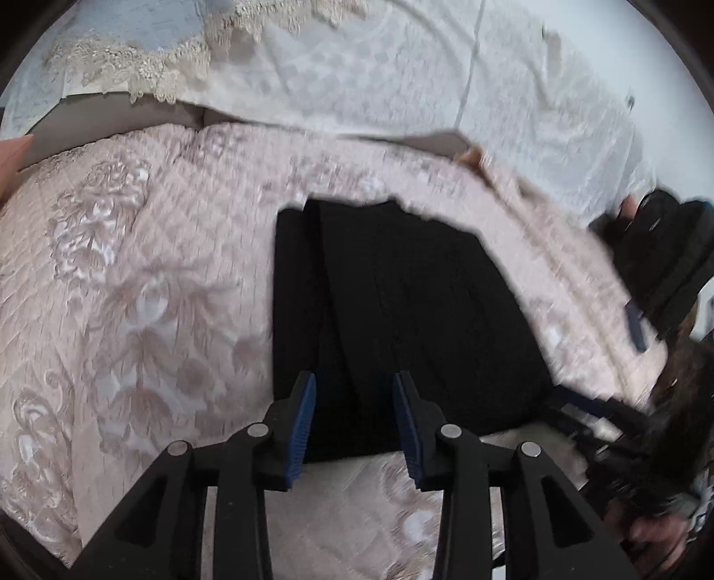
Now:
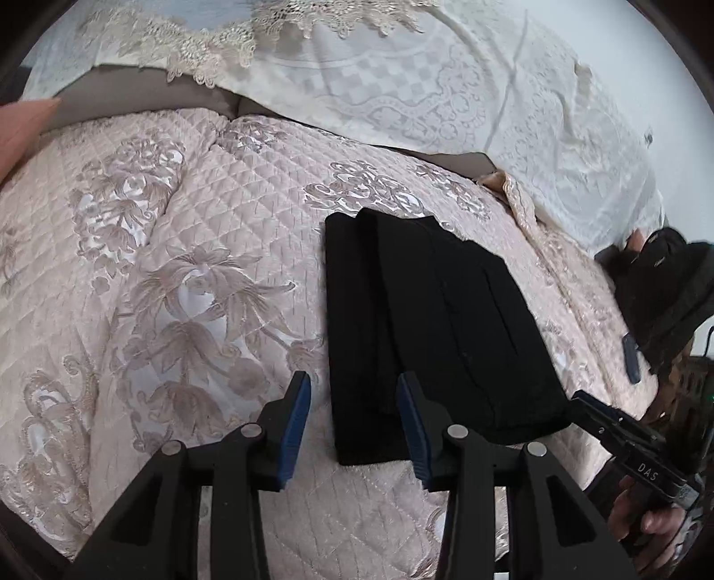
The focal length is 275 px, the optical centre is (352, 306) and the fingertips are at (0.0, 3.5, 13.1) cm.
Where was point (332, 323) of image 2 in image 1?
[276, 317]
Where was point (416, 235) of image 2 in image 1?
[367, 217]
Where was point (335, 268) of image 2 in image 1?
[282, 263]
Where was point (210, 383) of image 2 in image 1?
[161, 385]
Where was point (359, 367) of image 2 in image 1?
[302, 360]
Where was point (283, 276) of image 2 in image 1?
[232, 276]
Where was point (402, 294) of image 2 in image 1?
[348, 280]
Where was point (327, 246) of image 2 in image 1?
[277, 241]
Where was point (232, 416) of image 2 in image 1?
[179, 414]
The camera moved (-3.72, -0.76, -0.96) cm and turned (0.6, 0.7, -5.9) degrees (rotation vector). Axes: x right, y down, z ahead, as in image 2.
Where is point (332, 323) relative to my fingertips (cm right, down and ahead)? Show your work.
In image 1: (276, 317)
Lens distortion: small
With the camera's turn undone = (276, 317) rotated by (-0.6, -0.7, 5.9) degrees = (271, 312)
Shift in x = 271 - 332 = -61 px
Pixels from centre = 271 - 352 = -81 px
Depth = (focal length · move right - pixels from centre · move ahead) / shift = (275 · (-3.72) - (-81) · (-0.96)) / (-61) = (-1023 - 77.76) / (-61) = -1100.76 / (-61) = 18.0 cm
Right of the camera = (x - centre x) · depth / focal length = (332 - 352) · 18.0 / 275 = -1.3 cm
Down from the camera = (y - centre y) · depth / focal length = (323 - 306) · 18.0 / 275 = 1.1 cm
From the fingertips = (right, down, depth) - fingertips = (-1.3, 1.1, 18.0) - (0.0, 3.5, 13.1) = (-1.3, -2.4, 4.9) cm
If I closed now, would that point be between the fingertips? no
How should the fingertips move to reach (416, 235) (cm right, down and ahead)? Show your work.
In image 1: (367, 217)
Lens distortion: small
With the camera's turn undone = (367, 217) rotated by (-0.6, -0.7, 5.9) degrees = (372, 222)
Shift in x = 372 - 416 = -44 px
Pixels from centre = 372 - 352 = 20 px
Depth = (focal length · move right - pixels from centre · move ahead) / shift = (275 · (-3.72) - 20 · (-0.96)) / (-44) = (-1023 - (-19.2)) / (-44) = -1003.8 / (-44) = 22.8 cm
Right of the camera ≈ 5.5 cm
Down from the camera ≈ -6.1 cm
From the fingertips = (right, down, depth) - fingertips = (5.5, -6.1, 22.8) - (0.0, 3.5, 13.1) = (5.5, -9.6, 9.7) cm
If I closed now, would that point be between the fingertips? no
